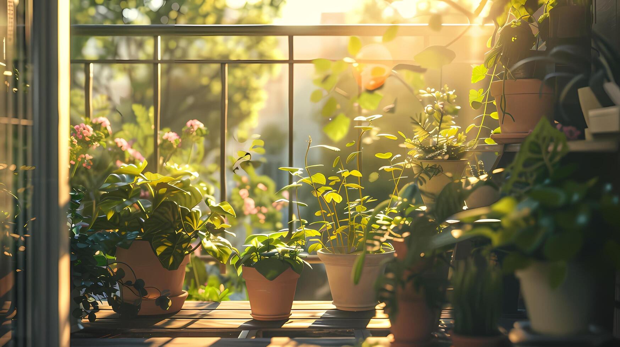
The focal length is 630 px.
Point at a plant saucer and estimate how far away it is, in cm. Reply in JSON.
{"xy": [509, 137], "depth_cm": 163.5}
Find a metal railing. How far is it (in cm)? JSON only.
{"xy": [223, 63], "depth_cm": 221.7}
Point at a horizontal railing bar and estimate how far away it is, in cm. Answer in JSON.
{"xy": [253, 29], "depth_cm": 214.1}
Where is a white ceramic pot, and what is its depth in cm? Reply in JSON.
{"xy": [558, 300], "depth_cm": 114.1}
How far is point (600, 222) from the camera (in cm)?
109.1
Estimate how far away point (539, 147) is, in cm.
124.3
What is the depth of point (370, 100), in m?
1.233
